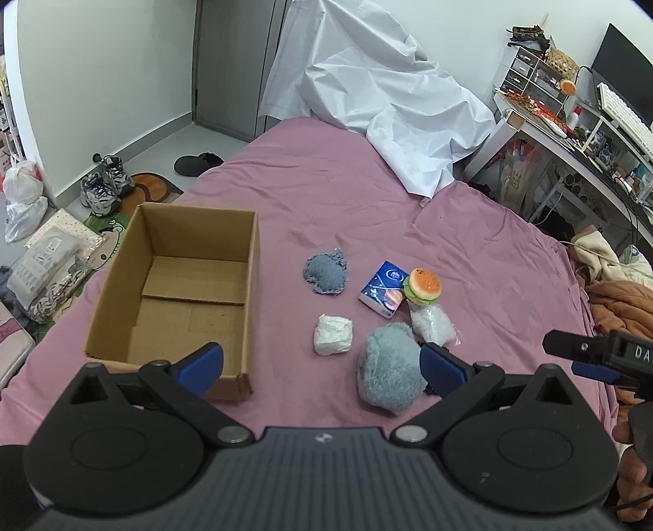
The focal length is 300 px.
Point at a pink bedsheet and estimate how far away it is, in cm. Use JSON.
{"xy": [320, 190], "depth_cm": 54.1}
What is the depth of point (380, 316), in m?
0.402
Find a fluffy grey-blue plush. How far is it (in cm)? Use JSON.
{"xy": [391, 382], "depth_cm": 27.7}
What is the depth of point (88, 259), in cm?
83.2
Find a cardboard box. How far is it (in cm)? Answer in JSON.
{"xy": [180, 286], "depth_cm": 36.6}
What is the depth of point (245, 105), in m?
1.326
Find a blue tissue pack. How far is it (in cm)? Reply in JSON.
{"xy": [382, 293], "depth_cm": 39.8}
